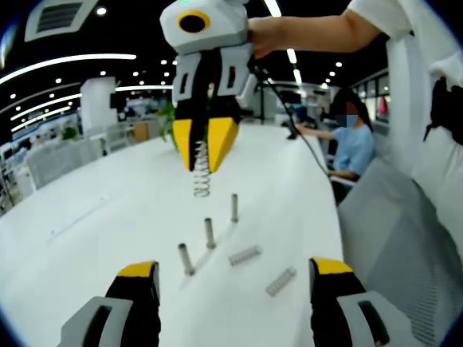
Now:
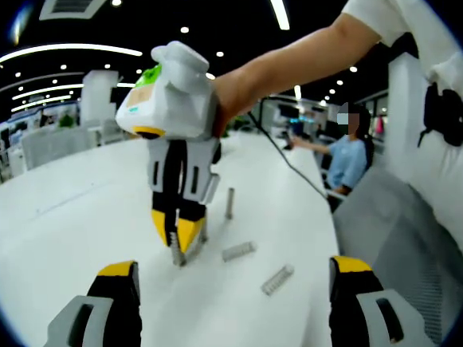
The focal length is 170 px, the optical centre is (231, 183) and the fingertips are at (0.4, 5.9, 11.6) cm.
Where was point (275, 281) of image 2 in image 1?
[279, 282]
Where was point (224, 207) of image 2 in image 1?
[230, 213]
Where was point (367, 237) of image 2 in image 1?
[370, 235]
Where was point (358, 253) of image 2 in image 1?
[361, 251]
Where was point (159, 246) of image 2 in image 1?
[172, 256]
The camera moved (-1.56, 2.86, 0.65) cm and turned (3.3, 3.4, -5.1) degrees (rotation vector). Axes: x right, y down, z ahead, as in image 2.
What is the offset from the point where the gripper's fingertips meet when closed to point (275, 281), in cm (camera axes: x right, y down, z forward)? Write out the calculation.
In image 1: (279, 282)
Lens distortion: too large to triangulate
Depth by eye ≈ 18.6 cm
Right of the camera ≈ 5.7 cm
Down from the camera ≈ 12.6 cm
Offset = (right, down, depth) − fingertips = (5.7, 12.6, 18.6) − (0.4, 5.9, 11.6) = (5.3, 6.7, 7.0) cm
If I closed now, would that point be between the fingertips? no
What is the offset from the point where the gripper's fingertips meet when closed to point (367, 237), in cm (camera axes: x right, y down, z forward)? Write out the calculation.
In image 1: (370, 235)
Lens distortion: too large to triangulate
Depth by eye ≈ 21.5 cm
Right of the camera ≈ 24.1 cm
Down from the camera ≈ 9.5 cm
Offset = (right, down, depth) − fingertips = (24.1, 9.5, 21.5) − (0.4, 5.9, 11.6) = (23.7, 3.6, 9.9) cm
If I closed now, would that point be between the fingertips? no
